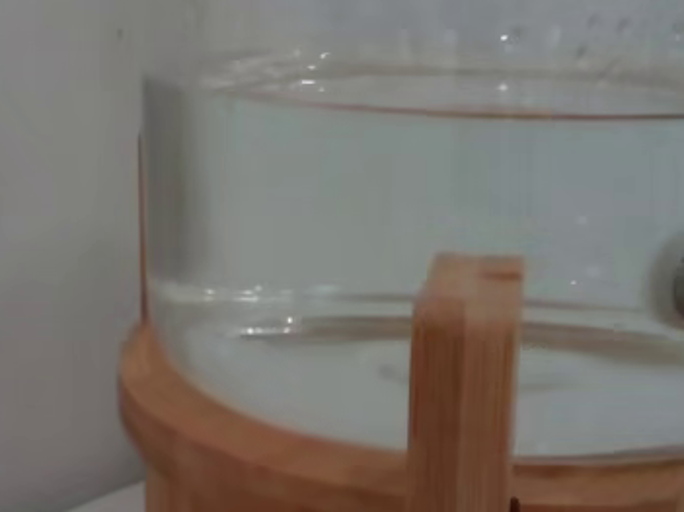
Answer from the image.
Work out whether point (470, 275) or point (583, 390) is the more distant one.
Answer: point (583, 390)
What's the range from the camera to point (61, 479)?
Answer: 0.401 metres
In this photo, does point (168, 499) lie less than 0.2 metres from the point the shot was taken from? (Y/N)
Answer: N
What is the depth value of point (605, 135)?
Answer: 0.208 metres
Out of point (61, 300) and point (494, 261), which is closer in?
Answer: point (494, 261)
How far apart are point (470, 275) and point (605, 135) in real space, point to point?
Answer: 0.049 metres
